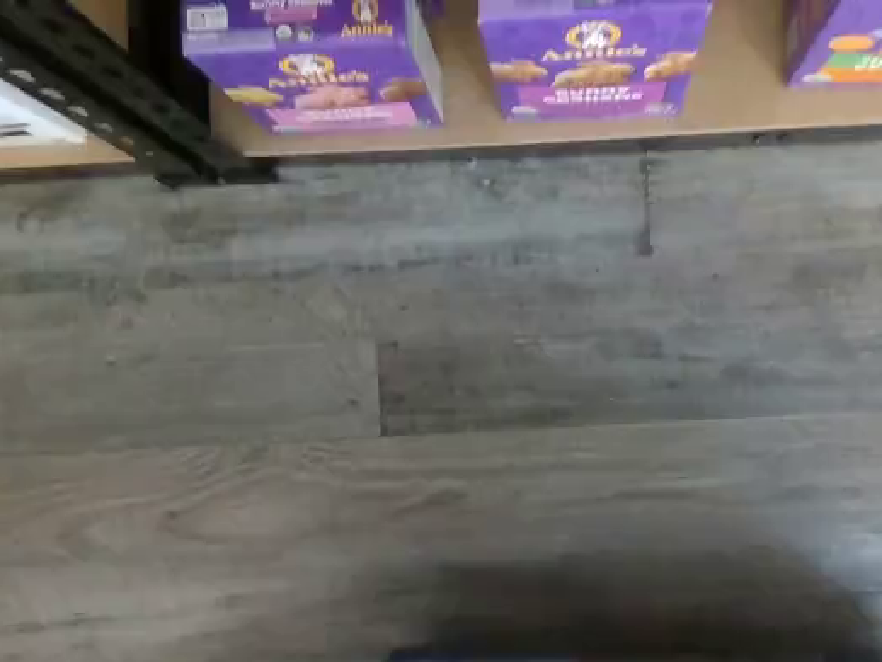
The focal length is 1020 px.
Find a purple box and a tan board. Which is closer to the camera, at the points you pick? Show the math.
Purple box: pixel (567, 58), depth ≈ 67.5 cm
Tan board: pixel (738, 92), depth ≈ 80.1 cm
Compare the depths: 67.5 < 80.1
Closer: purple box
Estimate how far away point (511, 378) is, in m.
0.879
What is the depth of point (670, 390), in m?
0.867
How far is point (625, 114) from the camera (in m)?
0.792
